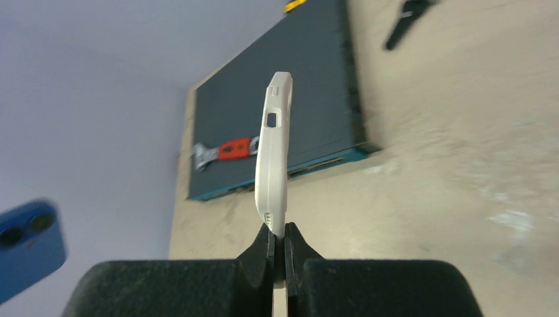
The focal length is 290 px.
### From this vantage point, how far off is the case @ (273, 158)? Reply in plain English.
Its depth is about 11.4 cm.

### Find the real distance, not the image one, between the surface at (76, 166) and the case @ (273, 158). Reply in plain English.
Estimated: 75.5 cm.

### What is the depth value of the surface at (321, 63)? Reply in plain English.
It's 43.0 cm away.

### what is distance of the surface at (449, 166) to the camera
Reply in plain English.
The surface at (449, 166) sits about 31.7 cm away.

### Can you tell how far the surface at (76, 166) is from the camera? Reply in plain English.
Roughly 68.1 cm from the viewpoint.

### Give me the difference in range between the surface at (119, 164) and the surface at (275, 210), the first being farther. Reply in plain English.
63.8 cm.

### Please tell me the depth of the surface at (191, 222) as seen from the camera. Reply in plain English.
Somewhere near 71.7 cm.

